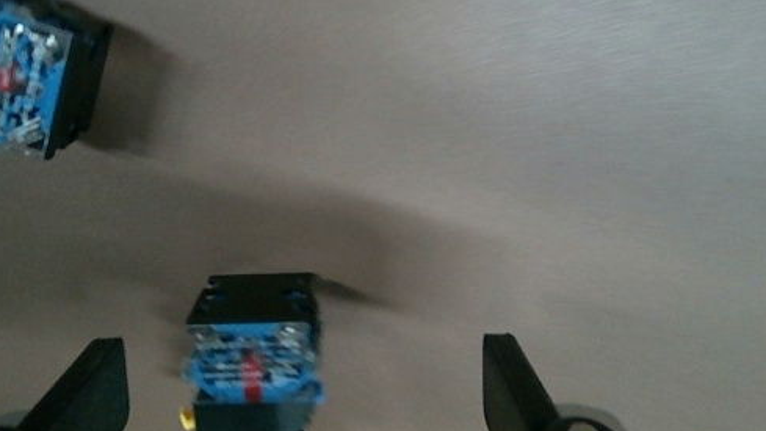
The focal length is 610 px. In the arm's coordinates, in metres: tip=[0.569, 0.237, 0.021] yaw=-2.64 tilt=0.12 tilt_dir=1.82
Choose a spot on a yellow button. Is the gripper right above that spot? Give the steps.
Yellow button: at (251, 380)
Where the gripper would land: (305, 347)
Gap right in the image: about -0.014 m
Gap up in the image: about -0.007 m
Image right, in the arm's axes = (cos(yaw), sin(yaw)) = (cos(-2.64), sin(-2.64)) = (-0.877, -0.481)
Image up, in the arm's axes = (-sin(yaw), cos(yaw)) = (0.481, -0.877)
Move = gap right * image right + gap up * image up = -0.014 * (-0.877, -0.481) + (-0.007) * (0.481, -0.877) = (0.009, 0.013) m
New position = tip + move = (0.569, 0.237) + (0.009, 0.013) = (0.578, 0.250) m
Length of the move = sqrt(0.009^2 + 0.013^2) = 0.016 m
Lined up (within 0.02 m)? 0.016 < 0.02, so yes
